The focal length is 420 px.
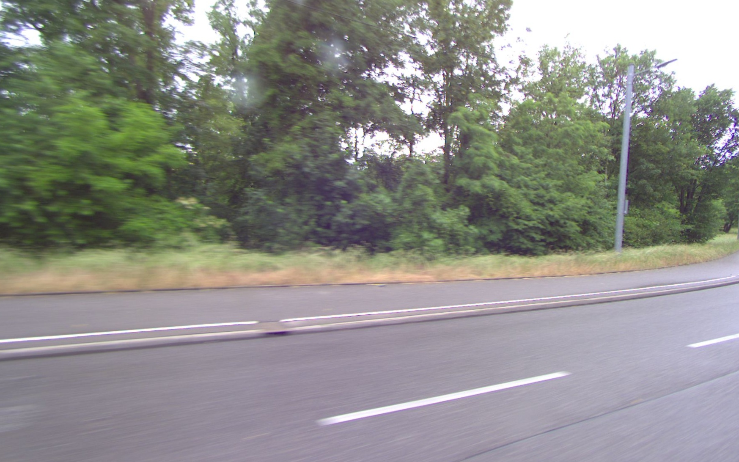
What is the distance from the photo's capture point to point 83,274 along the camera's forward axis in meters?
8.36

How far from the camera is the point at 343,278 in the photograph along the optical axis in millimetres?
10655

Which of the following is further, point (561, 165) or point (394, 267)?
point (561, 165)

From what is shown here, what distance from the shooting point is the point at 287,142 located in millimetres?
15560

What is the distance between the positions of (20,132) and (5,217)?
2889mm

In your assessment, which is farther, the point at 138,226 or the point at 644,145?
the point at 644,145

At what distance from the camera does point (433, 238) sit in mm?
14402

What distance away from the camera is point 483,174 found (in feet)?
55.8

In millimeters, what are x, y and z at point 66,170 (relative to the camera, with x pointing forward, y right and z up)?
(10759, -7849, 1510)

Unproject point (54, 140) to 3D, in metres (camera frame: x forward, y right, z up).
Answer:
(10.52, -7.96, 2.19)

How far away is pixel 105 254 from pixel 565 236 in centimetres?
1770

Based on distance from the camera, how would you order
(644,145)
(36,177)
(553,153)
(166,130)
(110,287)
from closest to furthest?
(110,287) < (36,177) < (166,130) < (553,153) < (644,145)

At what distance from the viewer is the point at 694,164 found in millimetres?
37100

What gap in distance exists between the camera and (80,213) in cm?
1262

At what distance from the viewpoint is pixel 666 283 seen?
43.5 feet

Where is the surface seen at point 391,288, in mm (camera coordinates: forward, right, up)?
(10062, 534, -1336)

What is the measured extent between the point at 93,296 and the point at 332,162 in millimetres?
8936

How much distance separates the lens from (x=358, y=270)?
38.4 ft

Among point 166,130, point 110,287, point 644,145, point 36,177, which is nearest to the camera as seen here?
point 110,287

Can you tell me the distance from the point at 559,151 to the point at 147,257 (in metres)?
19.1

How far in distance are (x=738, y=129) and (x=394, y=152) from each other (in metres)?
32.6

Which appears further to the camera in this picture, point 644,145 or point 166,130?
point 644,145

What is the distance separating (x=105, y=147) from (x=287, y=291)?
23.4ft
